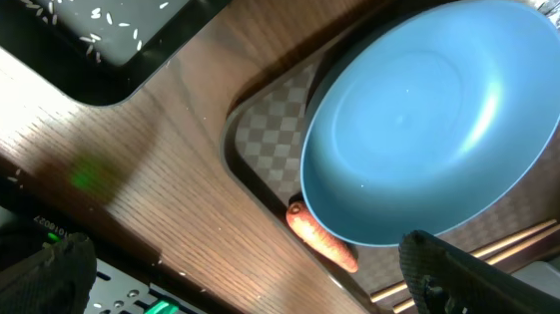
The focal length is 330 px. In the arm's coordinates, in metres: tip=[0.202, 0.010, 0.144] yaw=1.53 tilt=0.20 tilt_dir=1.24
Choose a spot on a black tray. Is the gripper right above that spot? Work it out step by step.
Black tray: pixel (99, 84)
Where the gripper would land: (202, 77)
Error right in the picture ~ -0.064 m
Error up in the picture ~ 0.005 m, ignoring height (the point only appears below the landing spot because of the viewpoint)
Picture right, in the arm's axes = (cos(yaw), sin(yaw)) = (cos(1.53), sin(1.53)) = (0.041, 0.999)
Picture up, in the arm's axes = (-sin(yaw), cos(yaw)) = (-0.999, 0.041)
Move = error right * picture right + error up * picture up = -0.064 * (0.041, 0.999) + 0.005 * (-0.999, 0.041) = (-0.008, -0.064) m
Goal = tip + move = (0.202, 0.010) + (-0.008, -0.064) = (0.194, -0.054) m
Distance to move = sqrt((-0.008)**2 + (-0.064)**2) = 0.064 m
Lined up (within 0.02 m)? 0.064 >= 0.02, so no
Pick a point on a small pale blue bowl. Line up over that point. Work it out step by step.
Small pale blue bowl: pixel (434, 116)
Where the gripper would land: (202, 77)
Error right in the picture ~ 0.192 m
Error up in the picture ~ -0.041 m
Picture right, in the arm's axes = (cos(yaw), sin(yaw)) = (cos(1.53), sin(1.53)) = (0.041, 0.999)
Picture up, in the arm's axes = (-sin(yaw), cos(yaw)) = (-0.999, 0.041)
Move = error right * picture right + error up * picture up = 0.192 * (0.041, 0.999) + (-0.041) * (-0.999, 0.041) = (0.049, 0.190) m
Goal = tip + move = (0.202, 0.010) + (0.049, 0.190) = (0.251, 0.200) m
Distance to move = sqrt(0.049**2 + 0.190**2) = 0.196 m
Lined up before the move (within 0.02 m)? 0.196 >= 0.02, so no
